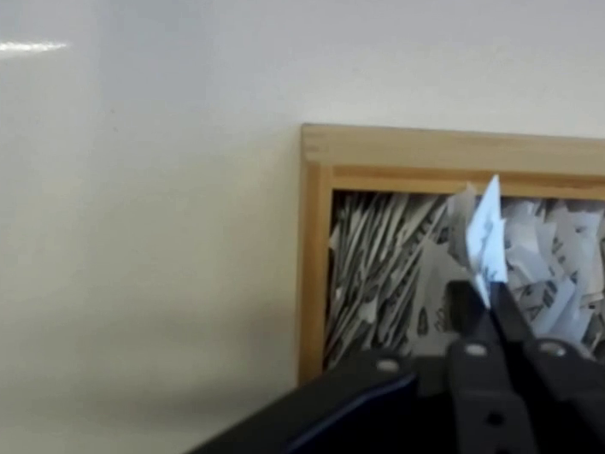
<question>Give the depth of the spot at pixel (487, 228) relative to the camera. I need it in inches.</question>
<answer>approximately 6.1in</answer>
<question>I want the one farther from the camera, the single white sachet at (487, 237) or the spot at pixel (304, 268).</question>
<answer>the spot at pixel (304, 268)</answer>
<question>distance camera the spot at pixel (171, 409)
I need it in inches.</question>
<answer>approximately 10.9in</answer>
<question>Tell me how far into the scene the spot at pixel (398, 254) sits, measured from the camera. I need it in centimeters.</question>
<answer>approximately 20.0cm</answer>
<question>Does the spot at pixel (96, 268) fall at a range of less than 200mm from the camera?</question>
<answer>no</answer>
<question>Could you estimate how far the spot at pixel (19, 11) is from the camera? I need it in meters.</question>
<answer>approximately 0.223m</answer>
